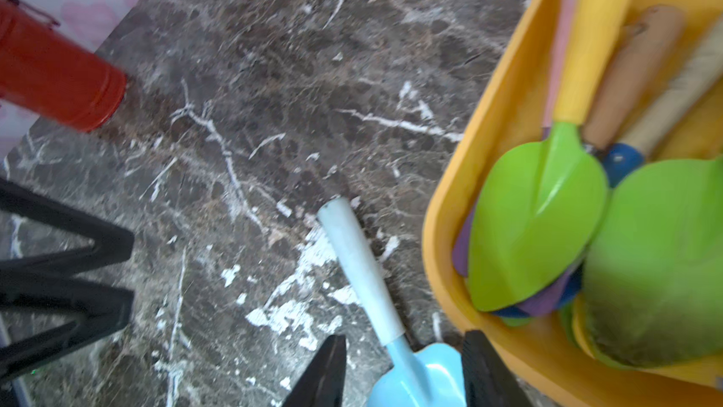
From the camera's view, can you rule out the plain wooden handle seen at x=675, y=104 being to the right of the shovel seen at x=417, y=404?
no
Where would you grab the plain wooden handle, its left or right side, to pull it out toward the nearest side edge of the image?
right
